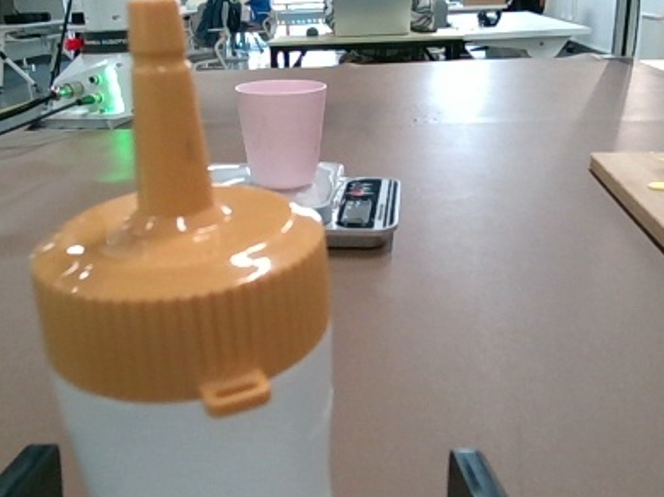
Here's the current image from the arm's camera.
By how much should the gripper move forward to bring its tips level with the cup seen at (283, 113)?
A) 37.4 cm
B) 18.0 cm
A
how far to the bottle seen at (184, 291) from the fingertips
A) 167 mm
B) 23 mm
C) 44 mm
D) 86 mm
D
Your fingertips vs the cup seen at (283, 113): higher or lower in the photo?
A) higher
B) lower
B
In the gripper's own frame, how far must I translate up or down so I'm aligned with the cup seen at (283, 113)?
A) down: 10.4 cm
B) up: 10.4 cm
B
